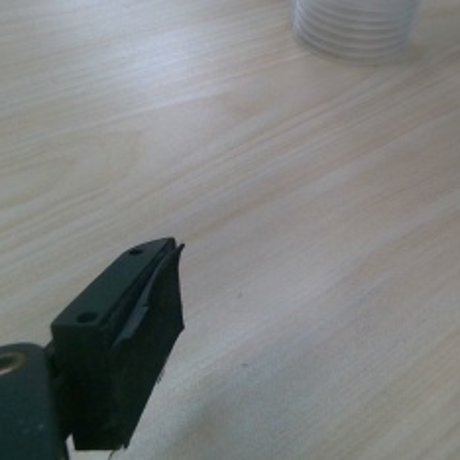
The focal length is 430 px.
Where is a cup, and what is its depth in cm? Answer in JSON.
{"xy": [354, 30], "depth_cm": 22.1}
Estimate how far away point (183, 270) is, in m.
0.156
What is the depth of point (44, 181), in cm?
17.2
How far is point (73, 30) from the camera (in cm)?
23.0
